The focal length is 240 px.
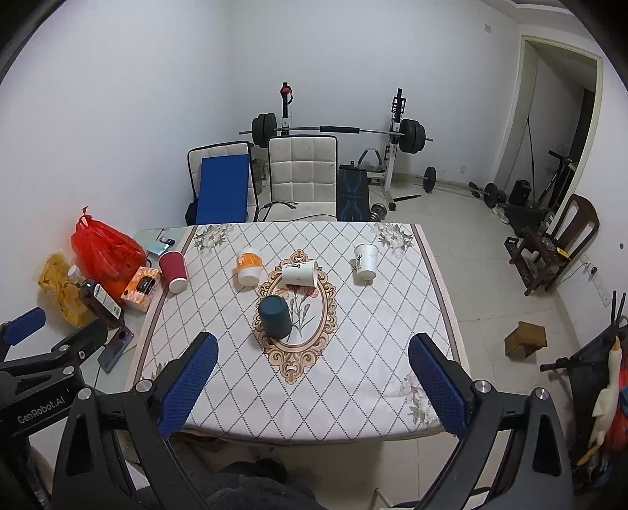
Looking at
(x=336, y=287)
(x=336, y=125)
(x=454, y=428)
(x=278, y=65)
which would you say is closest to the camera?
(x=454, y=428)

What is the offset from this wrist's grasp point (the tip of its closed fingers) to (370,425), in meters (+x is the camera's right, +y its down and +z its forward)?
(0.125, 0.302, 0.298)

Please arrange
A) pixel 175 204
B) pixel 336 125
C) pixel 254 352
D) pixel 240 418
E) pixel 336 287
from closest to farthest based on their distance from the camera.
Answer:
1. pixel 240 418
2. pixel 254 352
3. pixel 336 287
4. pixel 175 204
5. pixel 336 125

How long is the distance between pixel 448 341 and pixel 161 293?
0.850 meters

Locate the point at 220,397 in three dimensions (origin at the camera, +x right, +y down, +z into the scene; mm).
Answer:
(-208, 300, 469)

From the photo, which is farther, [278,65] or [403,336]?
[278,65]

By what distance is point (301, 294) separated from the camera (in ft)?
2.168

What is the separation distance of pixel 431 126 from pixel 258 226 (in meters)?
2.241

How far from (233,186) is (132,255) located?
0.738 meters

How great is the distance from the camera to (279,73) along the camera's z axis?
1658 millimetres

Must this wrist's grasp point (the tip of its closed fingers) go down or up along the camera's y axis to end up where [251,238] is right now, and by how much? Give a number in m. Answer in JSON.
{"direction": "up", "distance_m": 0.132}

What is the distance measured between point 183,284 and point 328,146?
1046 millimetres

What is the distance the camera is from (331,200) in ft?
4.781

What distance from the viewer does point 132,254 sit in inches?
25.94

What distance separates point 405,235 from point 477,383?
0.813 m

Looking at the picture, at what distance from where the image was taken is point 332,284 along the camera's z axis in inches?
26.87

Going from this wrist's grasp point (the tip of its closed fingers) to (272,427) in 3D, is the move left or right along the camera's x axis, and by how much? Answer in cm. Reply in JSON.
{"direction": "left", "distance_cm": 8.4}

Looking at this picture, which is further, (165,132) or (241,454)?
(165,132)

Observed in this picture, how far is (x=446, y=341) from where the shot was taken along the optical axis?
548mm

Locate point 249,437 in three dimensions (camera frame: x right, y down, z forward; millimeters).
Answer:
(-135, 369, 415)

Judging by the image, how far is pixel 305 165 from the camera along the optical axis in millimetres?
1327

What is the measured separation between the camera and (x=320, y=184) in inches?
55.01

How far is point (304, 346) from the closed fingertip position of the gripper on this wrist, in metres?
0.459

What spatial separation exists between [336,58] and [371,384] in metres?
2.355

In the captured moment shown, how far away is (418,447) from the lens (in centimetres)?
85.8

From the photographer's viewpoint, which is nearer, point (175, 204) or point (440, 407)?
point (440, 407)

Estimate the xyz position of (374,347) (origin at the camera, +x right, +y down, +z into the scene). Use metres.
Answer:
(0.153, 0.197, 0.554)
